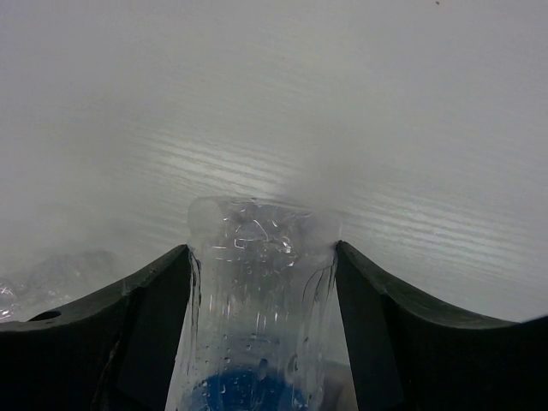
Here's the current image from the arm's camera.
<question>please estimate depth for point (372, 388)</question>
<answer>9.3 centimeters.</answer>
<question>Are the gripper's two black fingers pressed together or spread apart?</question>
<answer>They are spread apart, with a gap between them.</answer>
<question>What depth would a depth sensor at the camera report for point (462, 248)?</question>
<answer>17.9 centimeters.</answer>
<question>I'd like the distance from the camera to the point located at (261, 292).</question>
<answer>16.8 centimeters.</answer>
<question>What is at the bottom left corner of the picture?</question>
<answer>It is one of the gripper's black fingers.</answer>
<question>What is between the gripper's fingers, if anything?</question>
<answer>A clear, shiny plastic-looking object with something blue at its lower end is between the fingers.</answer>
